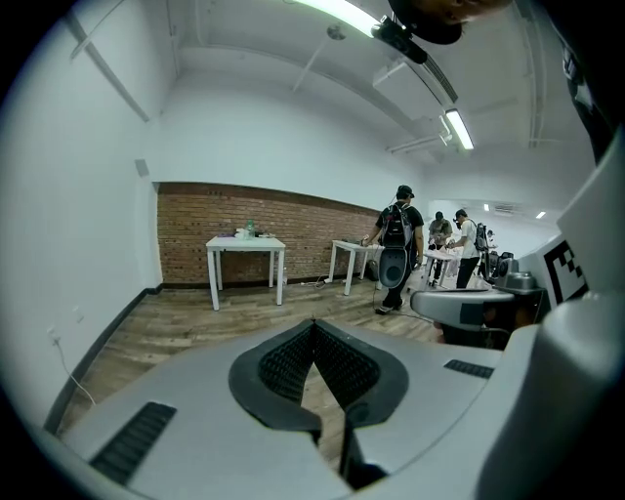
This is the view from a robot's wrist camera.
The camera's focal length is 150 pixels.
Find the distance between the brick wall seen at (x=216, y=210) and the camera. No need to be exact. Don't use digits.
=> Five feet.
How far does the camera sit from the white table seen at (x=244, y=245)? No need to be exact. Don't use digits.
=> Five feet.
Checking: how far is the brick wall seen at (x=216, y=210) from pixel (x=248, y=237)? No need to be exact. Don't use digits.
=> Two feet.
